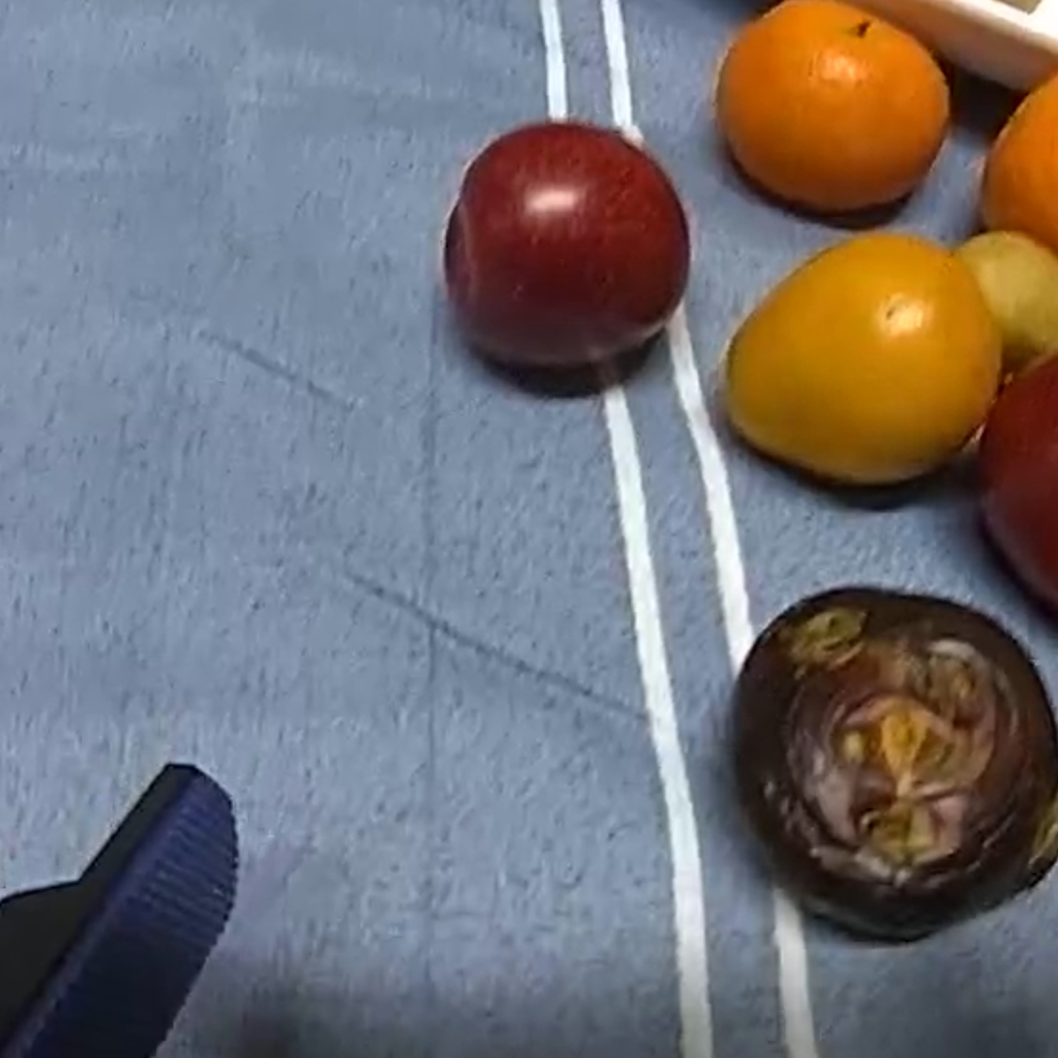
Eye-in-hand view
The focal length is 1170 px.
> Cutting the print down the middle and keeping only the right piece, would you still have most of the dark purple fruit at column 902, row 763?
Yes
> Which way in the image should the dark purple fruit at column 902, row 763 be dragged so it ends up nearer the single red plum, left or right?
Left
